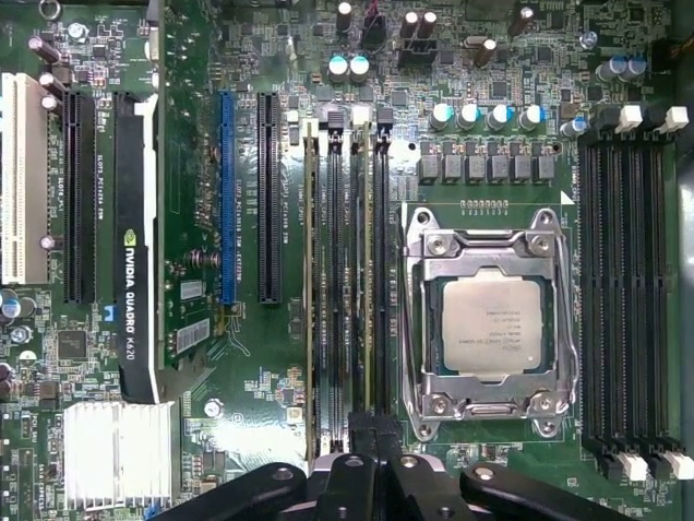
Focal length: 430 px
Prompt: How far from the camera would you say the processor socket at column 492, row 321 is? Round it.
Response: In this image, the depth of the processor socket at column 492, row 321 is roughly 19 cm.

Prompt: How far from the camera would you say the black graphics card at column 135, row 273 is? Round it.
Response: In this image, the depth of the black graphics card at column 135, row 273 is roughly 12 cm.

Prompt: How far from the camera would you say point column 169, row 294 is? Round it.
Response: In this image, the depth of point column 169, row 294 is roughly 12 cm.

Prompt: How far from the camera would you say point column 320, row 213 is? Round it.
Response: In this image, the depth of point column 320, row 213 is roughly 19 cm.

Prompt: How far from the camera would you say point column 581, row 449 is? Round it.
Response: In this image, the depth of point column 581, row 449 is roughly 19 cm.

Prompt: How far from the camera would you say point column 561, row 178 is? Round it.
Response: In this image, the depth of point column 561, row 178 is roughly 20 cm.

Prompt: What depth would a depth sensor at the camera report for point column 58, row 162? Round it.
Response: The distance between the lens and point column 58, row 162 is 19 cm.

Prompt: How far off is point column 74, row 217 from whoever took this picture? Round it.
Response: From the viewpoint of this photo, point column 74, row 217 is 18 cm away.

